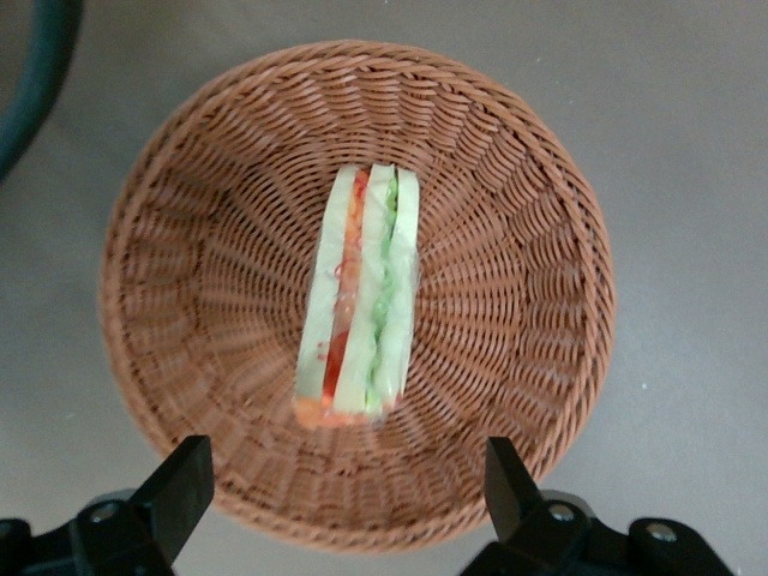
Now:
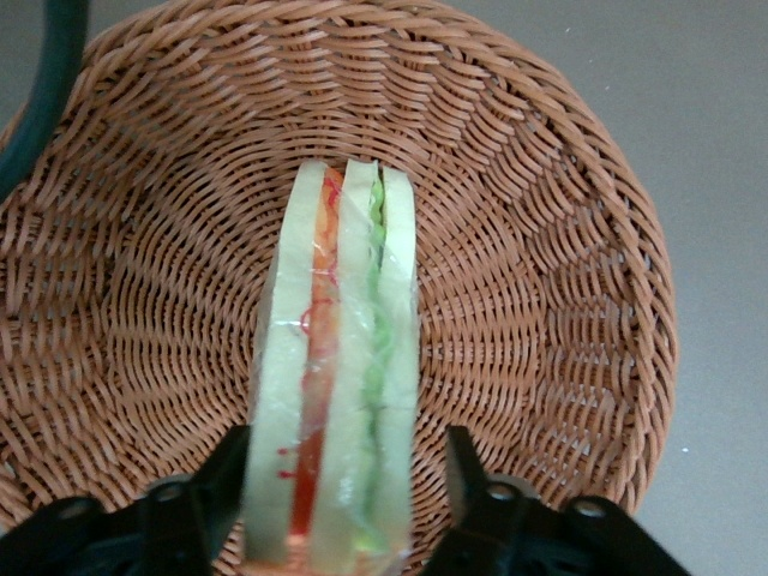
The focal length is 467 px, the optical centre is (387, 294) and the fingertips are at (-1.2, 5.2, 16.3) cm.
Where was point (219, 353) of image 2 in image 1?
[280, 310]
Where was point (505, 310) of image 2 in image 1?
[493, 273]
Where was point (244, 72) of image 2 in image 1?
[298, 105]
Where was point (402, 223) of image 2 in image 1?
[409, 208]
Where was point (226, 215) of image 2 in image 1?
[285, 207]
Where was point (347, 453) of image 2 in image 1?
[359, 347]
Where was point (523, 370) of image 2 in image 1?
[509, 320]
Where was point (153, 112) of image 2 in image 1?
[235, 135]
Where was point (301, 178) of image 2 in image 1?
[339, 178]
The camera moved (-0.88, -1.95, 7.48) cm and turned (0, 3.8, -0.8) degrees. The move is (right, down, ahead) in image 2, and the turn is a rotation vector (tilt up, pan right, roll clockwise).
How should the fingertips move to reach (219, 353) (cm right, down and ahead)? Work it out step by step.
In image 1: (280, 310)
Lens distortion: small
Without the rotation = (280, 310) rotated by (0, -3.8, 0.8) degrees = (247, 309)
Disparity in y = 309 - 353 = -44 px
Pixels from centre = 309 - 294 = 15 px
Depth = (focal length · move down - pixels from centre · move ahead) / disparity = (467 · (-1.95) - 15 · 7.48) / (-44) = (-910.65 - 112.2) / (-44) = -1022.85 / (-44) = 23.2 cm
Right of the camera = (x - centre x) · depth / focal length = (219 - 387) · 23.2 / 467 = -8.3 cm
Down from the camera = (y - centre y) · depth / focal length = (353 - 294) · 23.2 / 467 = 2.9 cm
From the fingertips = (right, down, depth) - fingertips = (-8.3, 2.9, 23.2) - (-1.2, 5.2, 16.3) = (-7.1, -2.3, 6.9) cm
If I closed now, would that point be between the fingertips? no
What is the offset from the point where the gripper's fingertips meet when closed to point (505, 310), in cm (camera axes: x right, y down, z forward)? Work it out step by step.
In image 1: (493, 273)
Lens distortion: small
Without the rotation = (493, 273) rotated by (0, -3.8, 0.8) degrees = (461, 275)
Disparity in x = 461 - 505 = -44 px
Pixels from centre = 461 - 387 = 74 px
Depth = (focal length · move right - pixels from centre · move ahead) / disparity = (467 · (-0.88) - 74 · 7.48) / (-44) = (-410.96 - 553.52) / (-44) = -964.48 / (-44) = 21.9 cm
Right of the camera = (x - centre x) · depth / focal length = (505 - 387) · 21.9 / 467 = 5.5 cm
Down from the camera = (y - centre y) · depth / focal length = (310 - 294) · 21.9 / 467 = 0.8 cm
From the fingertips = (right, down, depth) - fingertips = (5.5, 0.8, 21.9) - (-1.2, 5.2, 16.3) = (6.7, -4.4, 5.6) cm
If I closed now, would that point be between the fingertips? no
